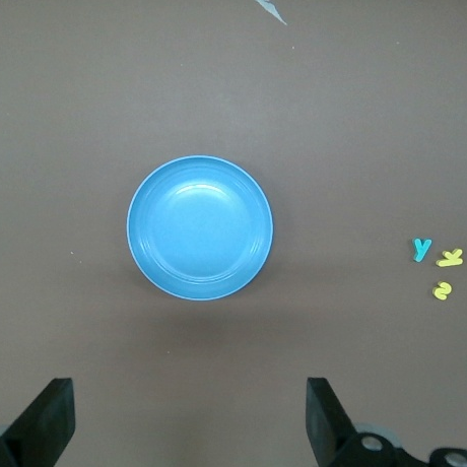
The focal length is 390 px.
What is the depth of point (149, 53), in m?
0.522
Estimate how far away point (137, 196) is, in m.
0.528
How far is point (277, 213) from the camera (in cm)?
54.9
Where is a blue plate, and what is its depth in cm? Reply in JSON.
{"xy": [198, 215], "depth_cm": 54.7}
